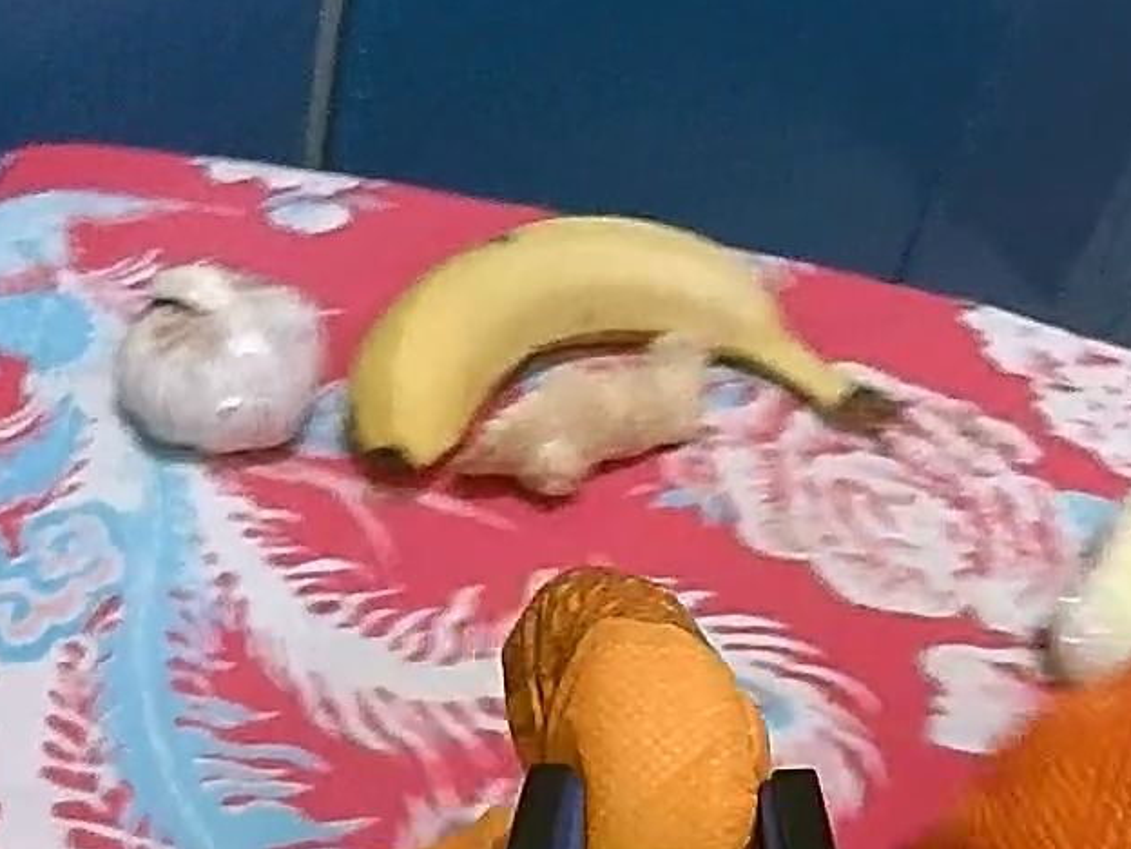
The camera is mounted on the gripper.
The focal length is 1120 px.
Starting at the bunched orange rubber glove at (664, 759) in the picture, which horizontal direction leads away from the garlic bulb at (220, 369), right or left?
Right.
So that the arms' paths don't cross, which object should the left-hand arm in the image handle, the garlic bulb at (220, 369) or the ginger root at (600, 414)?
The garlic bulb.
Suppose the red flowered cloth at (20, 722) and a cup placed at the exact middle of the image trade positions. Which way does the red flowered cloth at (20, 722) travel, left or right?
Right.
